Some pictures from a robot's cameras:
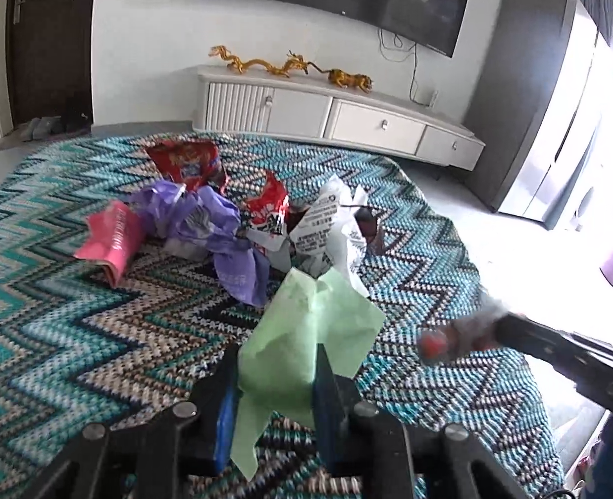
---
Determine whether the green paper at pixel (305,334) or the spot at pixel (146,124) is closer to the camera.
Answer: green paper at pixel (305,334)
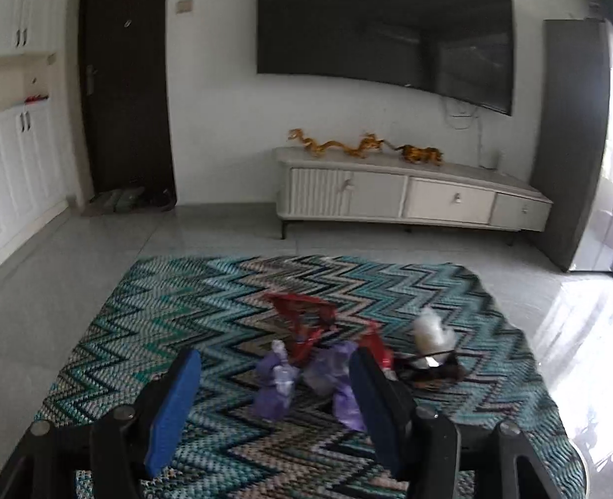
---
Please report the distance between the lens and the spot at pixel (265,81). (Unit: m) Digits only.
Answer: 1.39
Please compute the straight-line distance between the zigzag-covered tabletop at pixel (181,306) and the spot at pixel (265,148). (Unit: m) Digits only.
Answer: 1.35
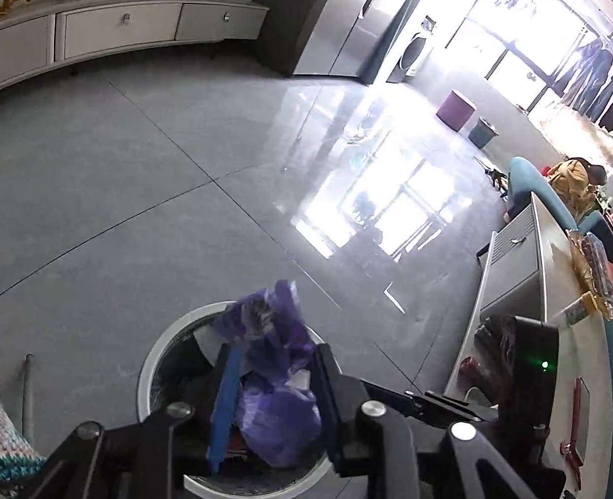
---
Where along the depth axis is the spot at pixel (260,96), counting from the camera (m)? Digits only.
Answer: 1.33
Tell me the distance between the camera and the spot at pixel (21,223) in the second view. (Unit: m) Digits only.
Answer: 1.35
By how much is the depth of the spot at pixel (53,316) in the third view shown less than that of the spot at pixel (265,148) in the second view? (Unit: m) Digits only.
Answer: 1.12
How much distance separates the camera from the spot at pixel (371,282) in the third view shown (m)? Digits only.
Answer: 0.89
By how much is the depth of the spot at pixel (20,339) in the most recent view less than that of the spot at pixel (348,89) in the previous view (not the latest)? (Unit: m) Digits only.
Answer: 1.07
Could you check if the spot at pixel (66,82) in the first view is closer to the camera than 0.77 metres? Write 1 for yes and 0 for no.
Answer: 0
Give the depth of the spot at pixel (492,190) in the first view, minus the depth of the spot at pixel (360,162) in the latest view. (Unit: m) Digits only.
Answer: 0.49
